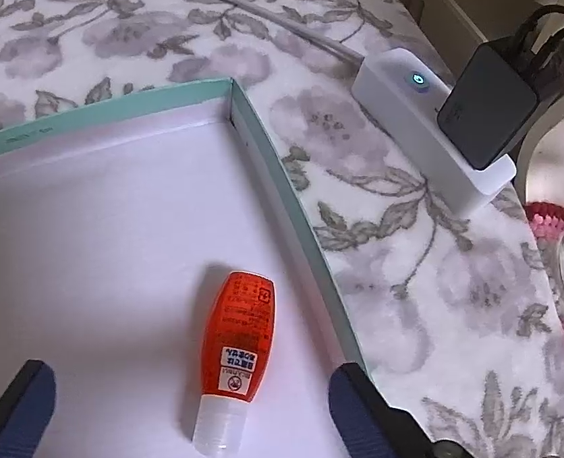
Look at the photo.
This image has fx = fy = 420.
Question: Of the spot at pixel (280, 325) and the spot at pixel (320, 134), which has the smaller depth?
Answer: the spot at pixel (280, 325)

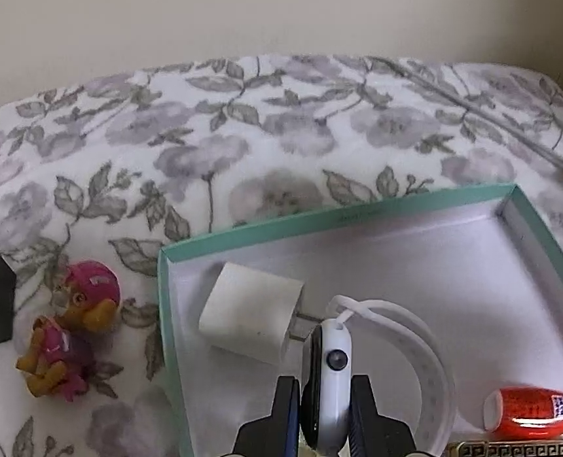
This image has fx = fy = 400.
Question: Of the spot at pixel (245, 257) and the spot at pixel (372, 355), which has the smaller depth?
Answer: the spot at pixel (372, 355)

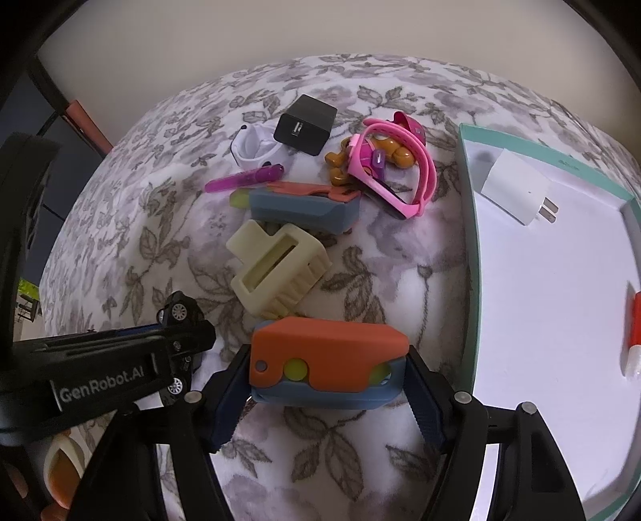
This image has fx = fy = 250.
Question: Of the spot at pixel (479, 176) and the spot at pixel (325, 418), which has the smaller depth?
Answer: the spot at pixel (325, 418)

